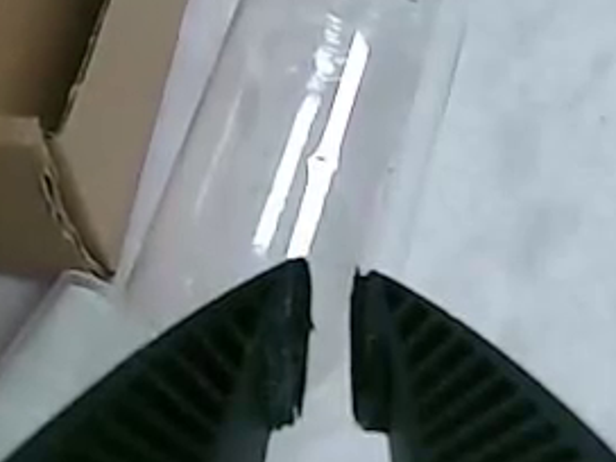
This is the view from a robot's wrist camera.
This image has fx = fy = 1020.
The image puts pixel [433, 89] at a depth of 20 centimeters.
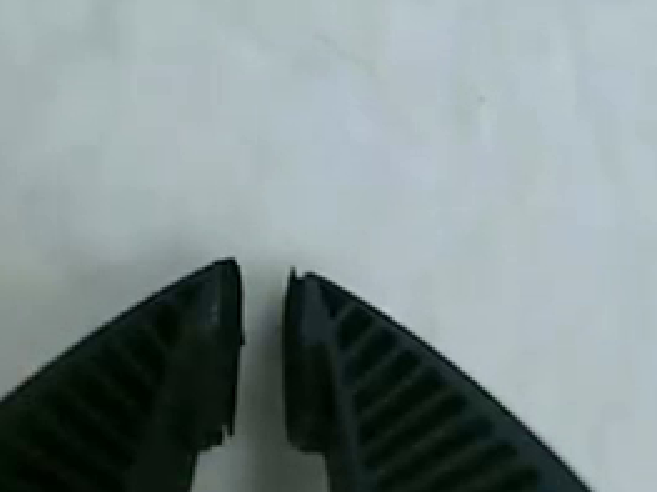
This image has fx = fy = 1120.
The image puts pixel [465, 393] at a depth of 10 centimeters.
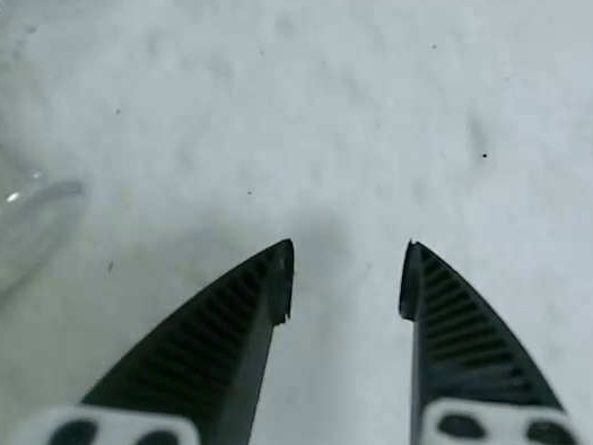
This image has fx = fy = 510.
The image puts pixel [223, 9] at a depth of 15 centimeters.
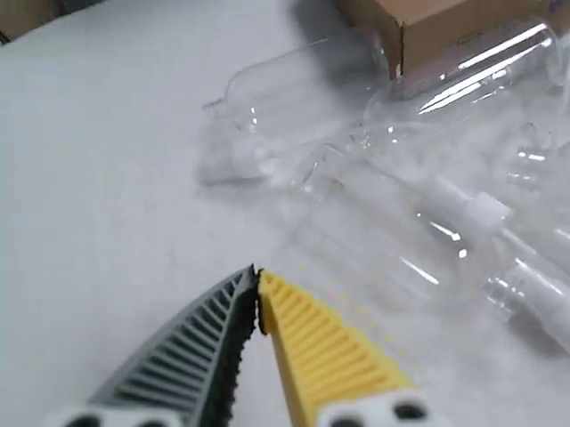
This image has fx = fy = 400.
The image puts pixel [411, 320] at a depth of 18 centimeters.
